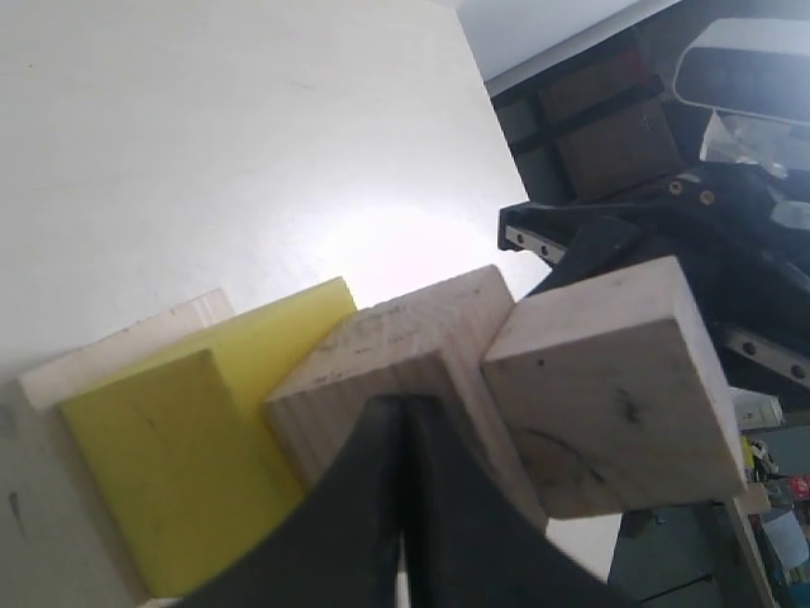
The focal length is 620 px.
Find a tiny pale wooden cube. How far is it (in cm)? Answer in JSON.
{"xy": [605, 379], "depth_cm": 11.7}
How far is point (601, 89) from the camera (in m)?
3.243
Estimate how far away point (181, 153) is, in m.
0.347
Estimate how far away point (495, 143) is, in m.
0.846
